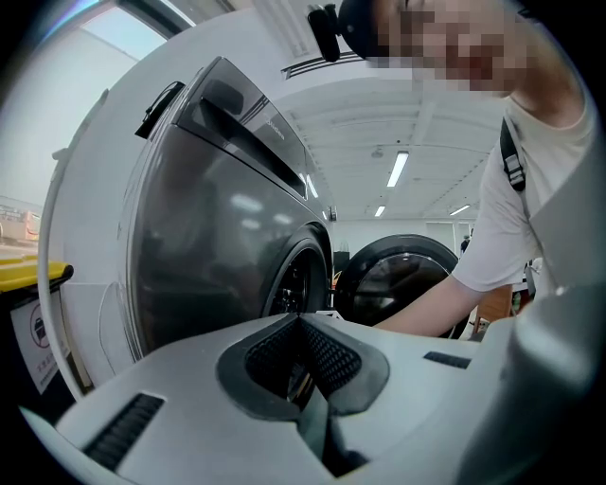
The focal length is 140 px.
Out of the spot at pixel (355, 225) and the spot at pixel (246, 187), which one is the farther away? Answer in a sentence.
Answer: Of the two, the spot at pixel (355, 225) and the spot at pixel (246, 187), the farther is the spot at pixel (355, 225).
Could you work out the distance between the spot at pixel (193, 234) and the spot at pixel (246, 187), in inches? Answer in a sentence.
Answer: Measured in 3D, the distance from the spot at pixel (193, 234) to the spot at pixel (246, 187) is 2.7 inches.
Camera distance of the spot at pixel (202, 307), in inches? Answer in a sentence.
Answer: The spot at pixel (202, 307) sits 3.3 inches from the camera.
